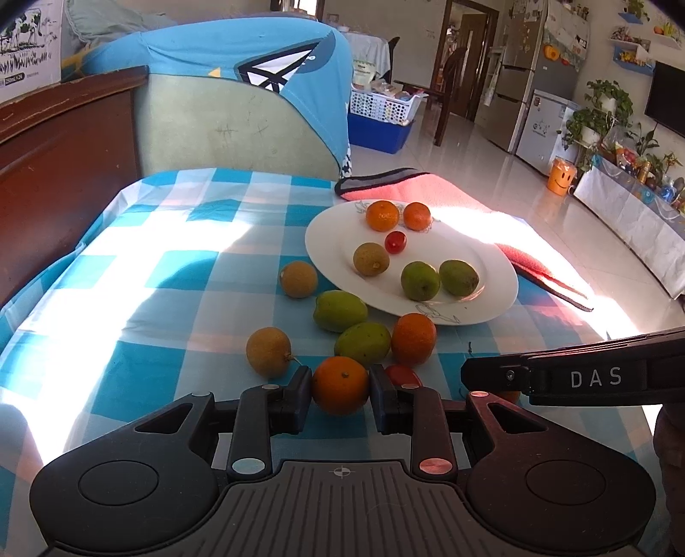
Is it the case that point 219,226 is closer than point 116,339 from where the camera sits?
No

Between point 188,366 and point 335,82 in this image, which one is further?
point 335,82

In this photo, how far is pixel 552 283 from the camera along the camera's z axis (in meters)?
0.30

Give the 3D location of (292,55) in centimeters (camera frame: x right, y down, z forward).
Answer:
(-6.5, -30.7, 32.1)

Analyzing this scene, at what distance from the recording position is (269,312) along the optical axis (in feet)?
0.73

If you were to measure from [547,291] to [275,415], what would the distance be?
1.061 ft

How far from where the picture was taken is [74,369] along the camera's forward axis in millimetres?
156

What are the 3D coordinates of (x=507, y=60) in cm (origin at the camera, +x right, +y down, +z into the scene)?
(171.1, -246.5, 233.8)

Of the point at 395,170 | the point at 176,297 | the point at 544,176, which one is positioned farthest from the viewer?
the point at 544,176

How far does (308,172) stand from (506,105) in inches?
124.69

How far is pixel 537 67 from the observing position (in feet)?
6.37

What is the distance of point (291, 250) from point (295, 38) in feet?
0.94

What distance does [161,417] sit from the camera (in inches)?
3.00

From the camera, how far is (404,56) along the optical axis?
3.51m

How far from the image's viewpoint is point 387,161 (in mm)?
1581

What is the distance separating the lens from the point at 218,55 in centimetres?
30.6

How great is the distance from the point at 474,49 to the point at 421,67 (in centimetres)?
94.3

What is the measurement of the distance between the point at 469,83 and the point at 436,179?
4.65 m

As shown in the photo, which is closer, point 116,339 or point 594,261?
point 116,339

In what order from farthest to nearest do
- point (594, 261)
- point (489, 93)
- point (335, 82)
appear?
point (489, 93) → point (594, 261) → point (335, 82)

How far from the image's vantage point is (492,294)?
254mm

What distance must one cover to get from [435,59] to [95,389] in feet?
16.62

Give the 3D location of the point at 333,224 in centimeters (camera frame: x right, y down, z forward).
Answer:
(-1.0, -7.1, 31.1)
